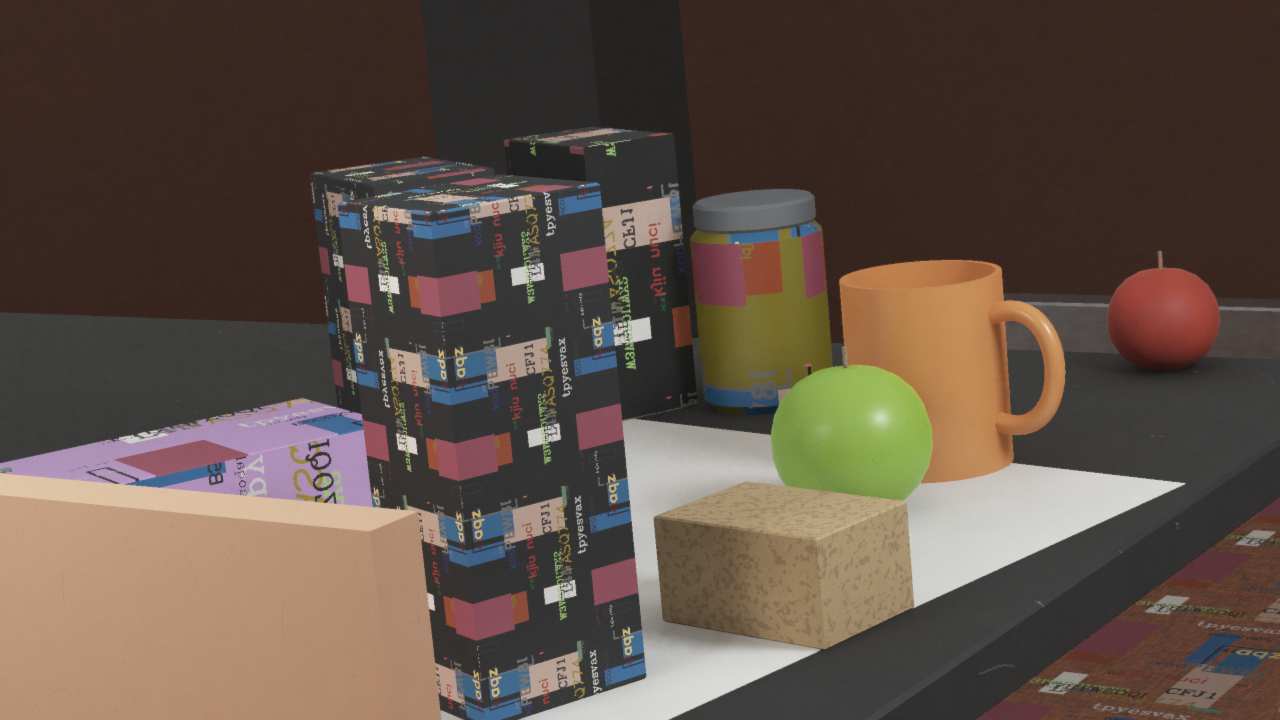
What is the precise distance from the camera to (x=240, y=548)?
67.6 centimetres

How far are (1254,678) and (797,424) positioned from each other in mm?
1820

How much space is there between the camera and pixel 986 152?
13.574 feet

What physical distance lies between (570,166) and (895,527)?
450mm

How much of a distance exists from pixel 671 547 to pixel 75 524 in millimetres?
357

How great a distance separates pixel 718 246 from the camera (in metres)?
1.383

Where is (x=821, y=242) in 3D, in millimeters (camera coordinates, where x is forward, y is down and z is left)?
(1402, -67, -103)

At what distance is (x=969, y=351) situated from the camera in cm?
120.8

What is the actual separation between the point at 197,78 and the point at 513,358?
14.224ft

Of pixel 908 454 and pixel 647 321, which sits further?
pixel 647 321

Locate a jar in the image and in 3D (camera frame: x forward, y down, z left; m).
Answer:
[759,297], at (1.381, -0.035, -0.067)

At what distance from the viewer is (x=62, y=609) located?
0.724 metres

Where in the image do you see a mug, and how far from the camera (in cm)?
(951, 355), 120.5 cm

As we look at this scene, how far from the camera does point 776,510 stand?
1.015m

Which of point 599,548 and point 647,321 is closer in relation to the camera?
point 599,548

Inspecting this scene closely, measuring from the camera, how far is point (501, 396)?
0.910 metres

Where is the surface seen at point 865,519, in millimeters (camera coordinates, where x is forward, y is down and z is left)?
(992, 64, -90)

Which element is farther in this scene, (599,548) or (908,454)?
(908,454)

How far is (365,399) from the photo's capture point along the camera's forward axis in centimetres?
95.0
